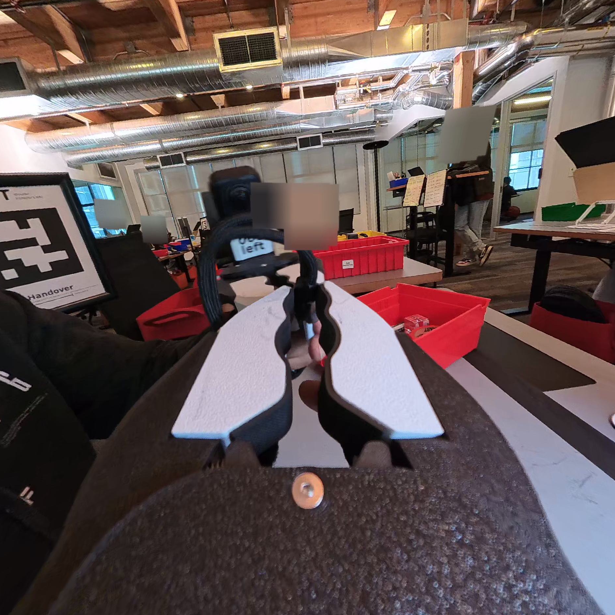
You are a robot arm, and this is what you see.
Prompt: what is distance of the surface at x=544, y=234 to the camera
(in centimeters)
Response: 163

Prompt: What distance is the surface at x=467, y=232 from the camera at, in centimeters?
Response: 348

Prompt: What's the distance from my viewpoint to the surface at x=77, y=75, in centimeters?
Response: 286

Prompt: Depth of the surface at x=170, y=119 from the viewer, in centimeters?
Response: 467

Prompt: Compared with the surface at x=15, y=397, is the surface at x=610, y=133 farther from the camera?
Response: Yes

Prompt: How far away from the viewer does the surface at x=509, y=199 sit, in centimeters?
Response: 486

